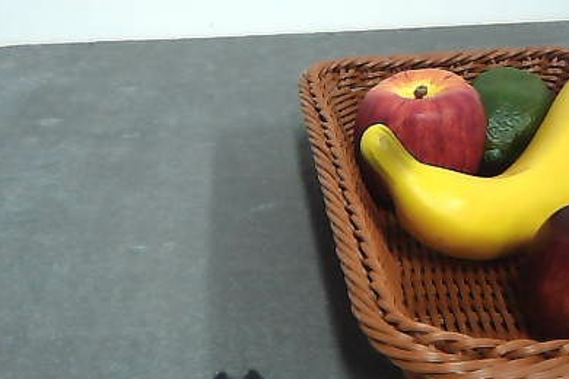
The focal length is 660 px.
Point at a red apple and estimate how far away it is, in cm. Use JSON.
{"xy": [429, 107], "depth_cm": 33.4}
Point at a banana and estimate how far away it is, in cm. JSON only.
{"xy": [466, 216], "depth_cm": 29.5}
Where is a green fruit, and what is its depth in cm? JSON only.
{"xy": [517, 99], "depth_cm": 37.7}
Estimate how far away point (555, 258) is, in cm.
26.3
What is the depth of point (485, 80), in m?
0.393
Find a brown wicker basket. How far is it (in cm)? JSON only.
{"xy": [442, 315], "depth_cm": 29.9}
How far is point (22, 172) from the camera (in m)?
0.450
